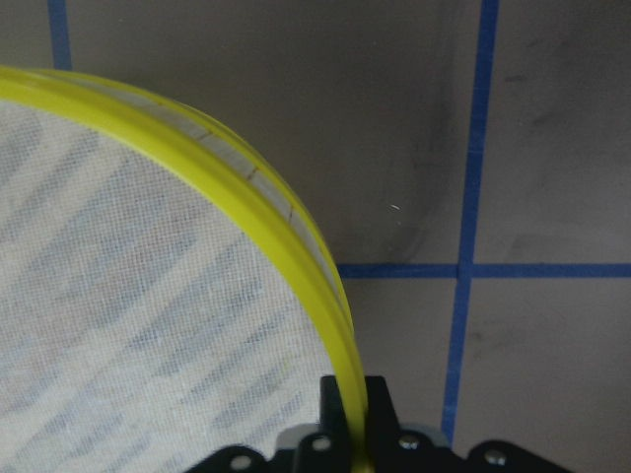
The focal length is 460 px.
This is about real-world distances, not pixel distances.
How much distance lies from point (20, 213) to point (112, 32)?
0.14 m

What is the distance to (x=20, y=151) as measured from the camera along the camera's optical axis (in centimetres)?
15.0

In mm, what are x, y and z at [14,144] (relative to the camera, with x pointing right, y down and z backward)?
(-101, -29, -149)

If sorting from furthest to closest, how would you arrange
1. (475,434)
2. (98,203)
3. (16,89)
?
(475,434)
(98,203)
(16,89)

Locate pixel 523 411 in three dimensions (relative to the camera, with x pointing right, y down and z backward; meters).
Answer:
(0.143, 0.126, -0.322)

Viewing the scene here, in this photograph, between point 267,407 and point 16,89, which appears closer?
point 16,89

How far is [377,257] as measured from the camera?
0.951 feet

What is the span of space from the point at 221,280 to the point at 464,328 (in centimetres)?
19.4

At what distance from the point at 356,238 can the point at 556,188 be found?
127mm

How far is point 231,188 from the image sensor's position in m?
0.11

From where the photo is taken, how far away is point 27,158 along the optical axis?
15.1 centimetres

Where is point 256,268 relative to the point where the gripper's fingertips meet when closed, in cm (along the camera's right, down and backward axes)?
(-3.5, -4.7, -0.7)

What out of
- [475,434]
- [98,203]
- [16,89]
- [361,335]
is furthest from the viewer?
[475,434]

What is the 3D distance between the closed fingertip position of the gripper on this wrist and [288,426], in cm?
3.5

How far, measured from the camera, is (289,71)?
0.26 meters

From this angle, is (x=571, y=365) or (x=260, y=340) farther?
(x=571, y=365)

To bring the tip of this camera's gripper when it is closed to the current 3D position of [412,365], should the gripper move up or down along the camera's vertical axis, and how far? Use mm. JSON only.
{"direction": "down", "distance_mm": 30}

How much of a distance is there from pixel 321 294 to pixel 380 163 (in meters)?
0.17

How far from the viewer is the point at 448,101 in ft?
0.87

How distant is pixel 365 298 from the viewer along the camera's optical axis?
0.973 feet

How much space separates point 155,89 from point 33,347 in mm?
153

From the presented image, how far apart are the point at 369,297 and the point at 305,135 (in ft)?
0.36

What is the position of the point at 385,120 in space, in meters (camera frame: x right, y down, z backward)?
(0.037, -0.066, -0.268)

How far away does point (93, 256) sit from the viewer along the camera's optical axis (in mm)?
170

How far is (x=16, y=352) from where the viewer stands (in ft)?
0.59

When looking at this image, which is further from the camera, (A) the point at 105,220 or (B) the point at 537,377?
(B) the point at 537,377

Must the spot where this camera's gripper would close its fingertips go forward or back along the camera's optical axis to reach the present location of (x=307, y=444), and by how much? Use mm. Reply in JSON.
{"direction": "back", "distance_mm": 46}
